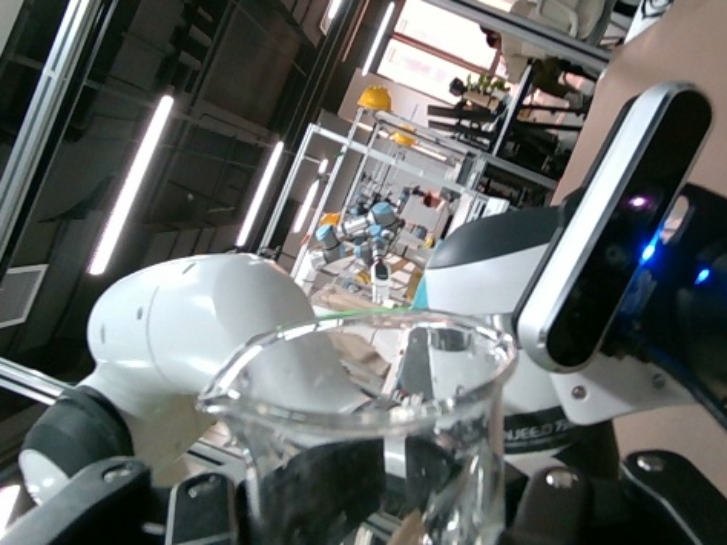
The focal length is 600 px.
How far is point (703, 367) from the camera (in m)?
0.19
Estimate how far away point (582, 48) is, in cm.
131.6
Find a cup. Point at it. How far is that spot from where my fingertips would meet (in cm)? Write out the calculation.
Where the fingertips would meet: pixel (399, 421), depth ≈ 16.4 cm
Cup: pixel (362, 416), depth ≈ 9.5 cm
Ahead = object depth − fingertip depth = 9.5 − 16.4 = -6.9 cm
Right of the fingertips ≈ -0.1 cm
Down from the fingertips ≈ -2.6 cm
Straight-line distance = √(ahead² + right² + down²) = √((-6.9)² + (-0.1)² + (-2.6)²) = 7.4 cm
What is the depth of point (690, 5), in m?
0.90
